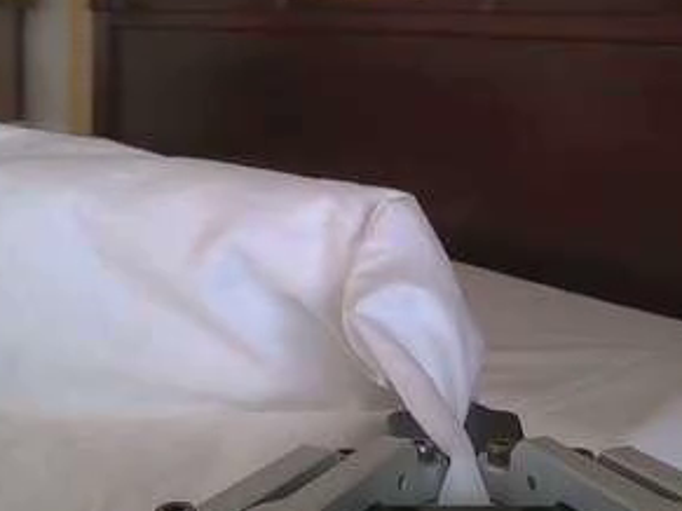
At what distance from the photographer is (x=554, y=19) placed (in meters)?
1.092

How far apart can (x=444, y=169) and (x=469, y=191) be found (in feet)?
0.180

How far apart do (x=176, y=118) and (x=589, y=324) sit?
46.10 inches

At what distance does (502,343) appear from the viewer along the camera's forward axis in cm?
80.9

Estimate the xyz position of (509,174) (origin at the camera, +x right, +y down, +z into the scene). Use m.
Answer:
(0.221, -0.106, 1.183)

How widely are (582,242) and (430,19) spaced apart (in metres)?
0.382

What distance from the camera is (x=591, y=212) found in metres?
1.088

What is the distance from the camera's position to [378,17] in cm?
133.2

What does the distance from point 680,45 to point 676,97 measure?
0.056 metres

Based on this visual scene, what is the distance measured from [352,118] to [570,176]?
42.1 centimetres

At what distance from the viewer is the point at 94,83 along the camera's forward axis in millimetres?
2053

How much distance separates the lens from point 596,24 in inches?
41.33

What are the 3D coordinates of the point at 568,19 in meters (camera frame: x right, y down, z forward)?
(0.274, -0.284, 1.077)

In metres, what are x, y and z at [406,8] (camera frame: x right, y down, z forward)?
(0.094, -0.351, 1.283)

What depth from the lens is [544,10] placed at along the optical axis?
1103 mm

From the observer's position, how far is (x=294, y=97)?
5.023 ft

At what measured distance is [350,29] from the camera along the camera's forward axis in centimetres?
139.0
